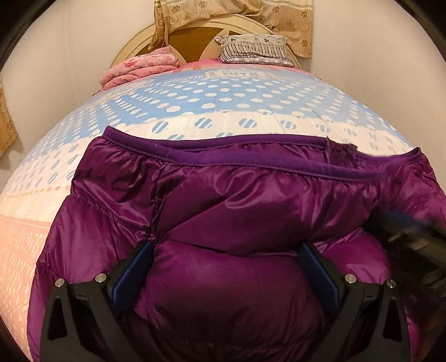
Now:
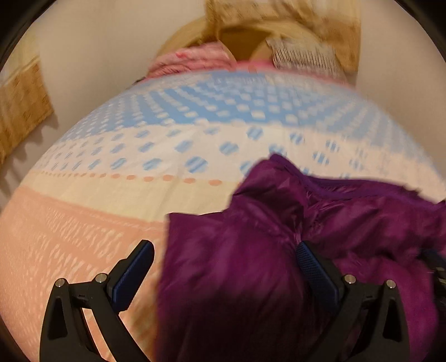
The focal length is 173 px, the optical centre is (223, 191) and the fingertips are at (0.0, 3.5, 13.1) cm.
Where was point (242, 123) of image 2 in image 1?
[154, 119]
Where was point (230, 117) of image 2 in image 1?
[146, 116]
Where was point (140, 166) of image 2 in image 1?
[66, 176]
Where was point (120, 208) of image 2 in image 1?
[47, 216]
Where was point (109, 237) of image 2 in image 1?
[39, 240]
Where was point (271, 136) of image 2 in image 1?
[174, 126]
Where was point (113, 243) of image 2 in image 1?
[40, 244]
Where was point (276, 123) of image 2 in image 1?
[187, 113]
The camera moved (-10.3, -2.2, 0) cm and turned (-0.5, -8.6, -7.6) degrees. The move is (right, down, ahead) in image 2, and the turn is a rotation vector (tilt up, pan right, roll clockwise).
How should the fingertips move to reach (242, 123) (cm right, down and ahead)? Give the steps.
Same point in image 1: (154, 119)
Lens distortion: too large to triangulate
Depth by eye ≈ 30.0 cm
Right of the camera ≈ 3.6 cm
Down from the camera ≈ -12.6 cm
From the fingertips = (right, down, depth) − fingertips = (3.6, -12.6, 30.0) − (0.0, 3.5, 13.1) = (3.6, -16.1, 16.9) cm
Between the fingers? no
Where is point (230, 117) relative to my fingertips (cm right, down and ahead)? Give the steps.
Same point in image 1: (146, 116)
Lens distortion: too large to triangulate
Depth by eye ≈ 32.2 cm
Right of the camera ≈ 1.5 cm
Down from the camera ≈ -14.8 cm
From the fingertips = (right, down, depth) − fingertips = (1.5, -14.8, 32.2) − (0.0, 3.5, 13.1) = (1.5, -18.3, 19.1) cm
Between the fingers? no
